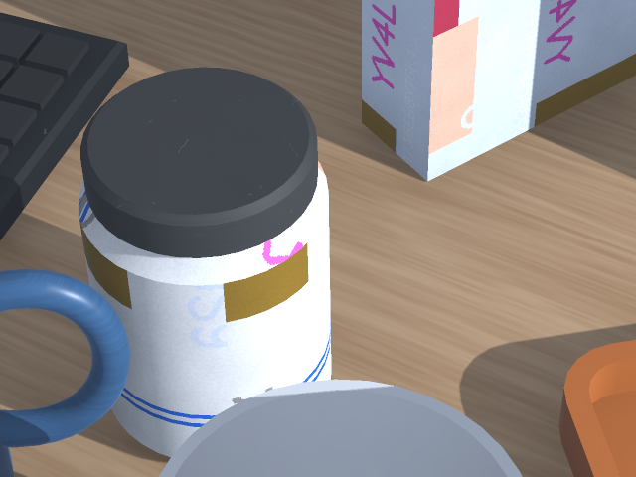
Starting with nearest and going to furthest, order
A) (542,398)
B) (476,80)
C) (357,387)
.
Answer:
(357,387) < (542,398) < (476,80)

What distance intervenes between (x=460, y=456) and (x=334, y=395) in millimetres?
31

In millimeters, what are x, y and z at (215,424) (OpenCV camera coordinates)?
(-22, 40, 373)

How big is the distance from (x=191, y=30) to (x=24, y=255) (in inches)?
4.83

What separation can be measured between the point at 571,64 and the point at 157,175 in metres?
0.197

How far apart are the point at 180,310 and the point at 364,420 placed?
0.071 meters

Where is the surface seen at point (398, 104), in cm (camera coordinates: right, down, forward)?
(2.6, -4.3, 56.0)

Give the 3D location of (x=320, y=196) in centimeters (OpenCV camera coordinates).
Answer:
(0.1, -1.1, 44.8)

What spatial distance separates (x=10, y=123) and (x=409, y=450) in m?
0.232

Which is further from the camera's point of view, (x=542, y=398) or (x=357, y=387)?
(x=542, y=398)

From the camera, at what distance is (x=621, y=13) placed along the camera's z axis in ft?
1.889

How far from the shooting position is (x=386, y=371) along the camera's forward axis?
0.510 meters

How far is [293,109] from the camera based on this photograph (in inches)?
17.50

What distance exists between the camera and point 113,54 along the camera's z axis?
23.47 inches

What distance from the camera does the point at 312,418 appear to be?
38.4cm

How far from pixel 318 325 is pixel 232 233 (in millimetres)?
56

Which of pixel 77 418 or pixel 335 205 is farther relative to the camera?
pixel 335 205

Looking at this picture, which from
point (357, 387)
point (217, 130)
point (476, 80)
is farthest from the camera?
point (476, 80)

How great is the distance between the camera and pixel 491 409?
499mm

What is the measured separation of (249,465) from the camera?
0.385 metres

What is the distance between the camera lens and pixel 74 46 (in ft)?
1.946

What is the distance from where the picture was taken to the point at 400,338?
519 mm
